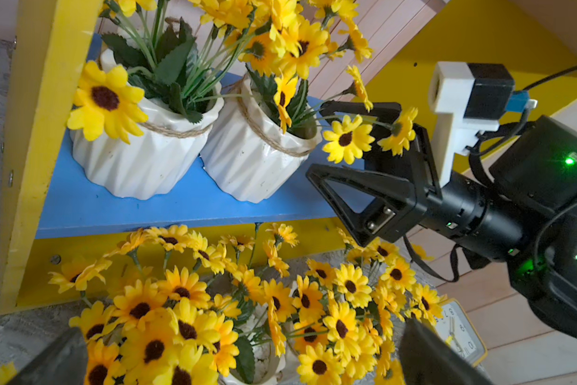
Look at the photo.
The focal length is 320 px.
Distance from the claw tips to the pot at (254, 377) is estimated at 228 millimetres.
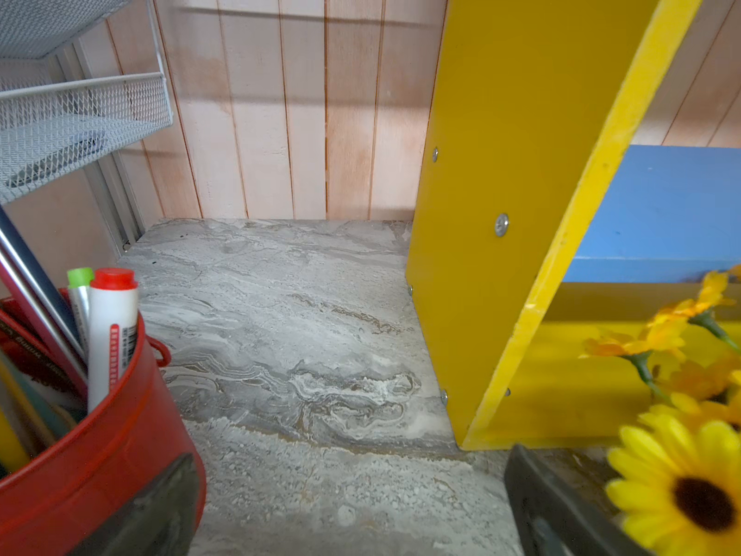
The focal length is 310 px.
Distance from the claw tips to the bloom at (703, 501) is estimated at 88 millimetres.
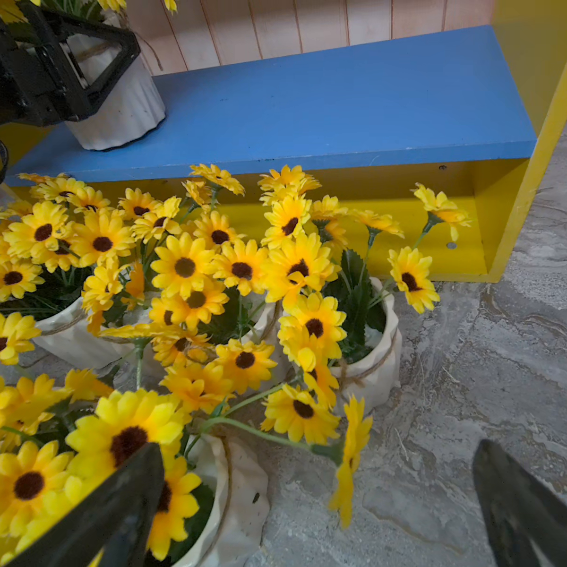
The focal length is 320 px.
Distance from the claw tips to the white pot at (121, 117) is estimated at 351 millimetres.
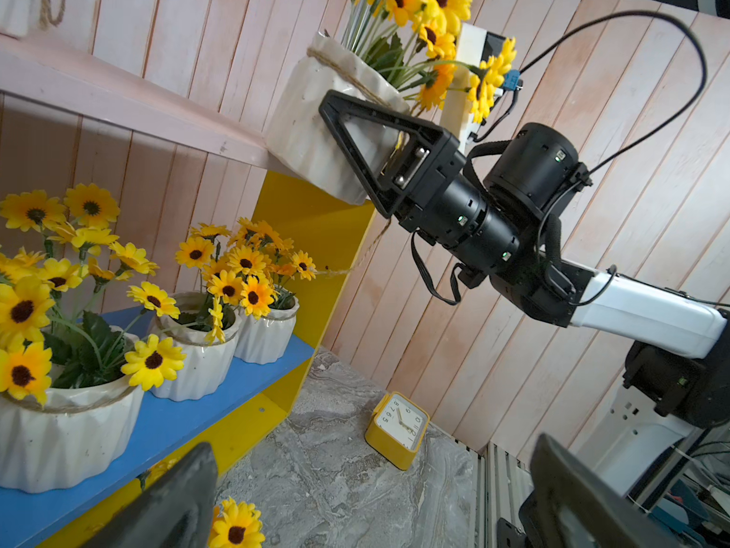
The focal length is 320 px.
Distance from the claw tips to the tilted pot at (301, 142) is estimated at 175 millimetres.
